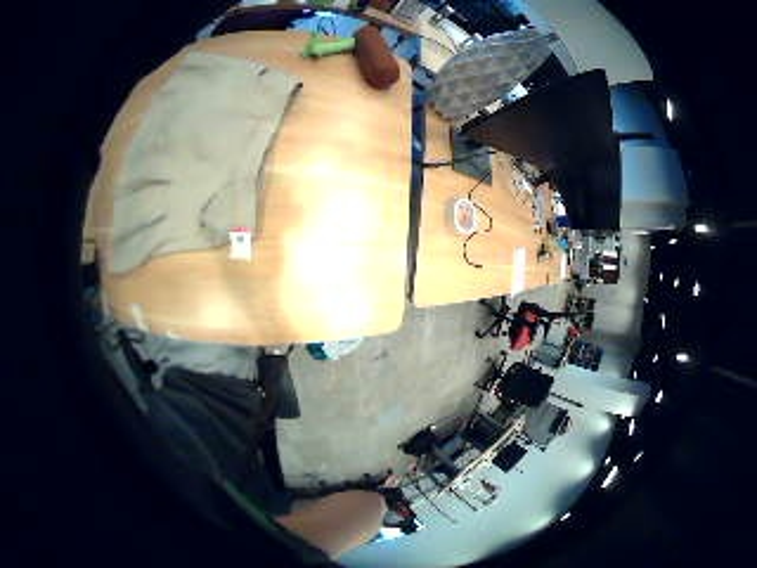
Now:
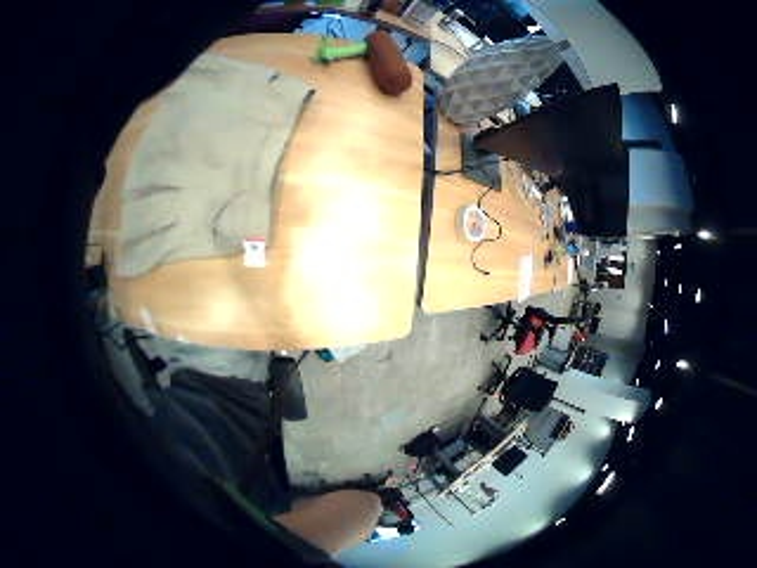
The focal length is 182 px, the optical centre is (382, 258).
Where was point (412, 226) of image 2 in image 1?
[401, 218]
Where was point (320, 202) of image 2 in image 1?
[307, 193]
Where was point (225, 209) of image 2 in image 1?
[213, 201]
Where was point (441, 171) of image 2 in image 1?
[430, 164]
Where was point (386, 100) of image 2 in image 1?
[373, 93]
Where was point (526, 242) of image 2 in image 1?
[518, 236]
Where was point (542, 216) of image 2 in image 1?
[534, 210]
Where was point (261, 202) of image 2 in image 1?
[247, 194]
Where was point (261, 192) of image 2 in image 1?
[247, 184]
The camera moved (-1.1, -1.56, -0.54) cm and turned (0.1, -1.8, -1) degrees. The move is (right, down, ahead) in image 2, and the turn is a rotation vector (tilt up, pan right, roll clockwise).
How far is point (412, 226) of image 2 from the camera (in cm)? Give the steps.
Match in image 1: (401, 218)
Lens distortion: small
Corrected for the turn = (401, 218) rotated by (-0.1, 1.8, 1) degrees = (407, 219)
Parallax in y = 219 - 226 = -7 px, too small to triangulate
Depth by eye ≈ 37.8 cm
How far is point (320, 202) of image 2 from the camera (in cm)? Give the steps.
Match in image 1: (307, 193)
Lens distortion: small
Corrected for the turn = (307, 193) rotated by (-0.1, 1.8, 1) degrees = (315, 193)
Parallax in y = 193 - 202 = -9 px, too small to triangulate
Depth by eye ≈ 30.2 cm
